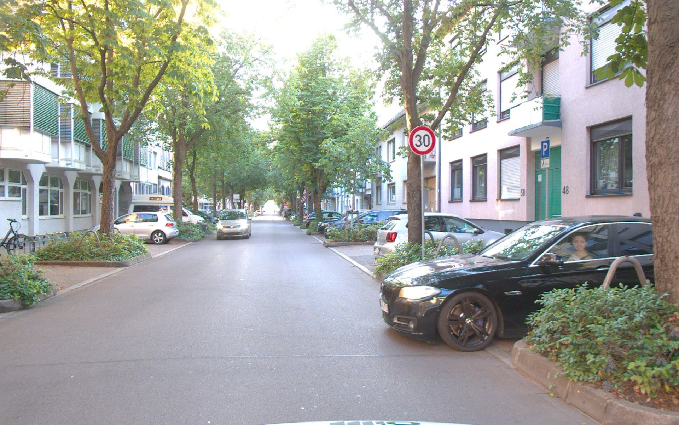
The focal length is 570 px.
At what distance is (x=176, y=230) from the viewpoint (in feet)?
91.4

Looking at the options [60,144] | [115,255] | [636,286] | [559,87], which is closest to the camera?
[636,286]

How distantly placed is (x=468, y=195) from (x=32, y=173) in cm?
1990

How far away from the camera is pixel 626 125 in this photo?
14873 millimetres

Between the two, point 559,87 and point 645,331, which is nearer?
point 645,331

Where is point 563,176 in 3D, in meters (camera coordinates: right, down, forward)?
(6.87, -0.97, 17.91)

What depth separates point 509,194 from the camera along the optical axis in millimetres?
22431

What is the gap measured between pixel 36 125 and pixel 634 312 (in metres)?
23.8

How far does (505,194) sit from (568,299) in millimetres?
17967

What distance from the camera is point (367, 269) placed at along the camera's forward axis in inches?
604

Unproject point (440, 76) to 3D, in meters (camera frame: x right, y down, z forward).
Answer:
(2.41, -3.18, 14.36)

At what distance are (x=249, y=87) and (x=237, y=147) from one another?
1257 cm

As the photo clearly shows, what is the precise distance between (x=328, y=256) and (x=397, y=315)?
1351cm

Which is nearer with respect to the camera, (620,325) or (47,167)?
(620,325)

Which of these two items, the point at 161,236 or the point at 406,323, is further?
the point at 161,236

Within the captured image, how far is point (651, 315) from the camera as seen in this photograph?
454 centimetres

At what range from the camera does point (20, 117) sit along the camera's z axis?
2270cm

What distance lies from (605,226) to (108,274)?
40.0 feet

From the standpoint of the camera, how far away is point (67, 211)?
3063 cm

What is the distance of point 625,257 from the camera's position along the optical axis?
581 centimetres

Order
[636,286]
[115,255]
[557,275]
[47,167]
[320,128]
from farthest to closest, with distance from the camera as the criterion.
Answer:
1. [320,128]
2. [47,167]
3. [115,255]
4. [557,275]
5. [636,286]

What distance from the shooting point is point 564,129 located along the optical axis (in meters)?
17.9

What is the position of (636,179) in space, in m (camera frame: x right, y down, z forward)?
(7.32, -0.70, 14.35)
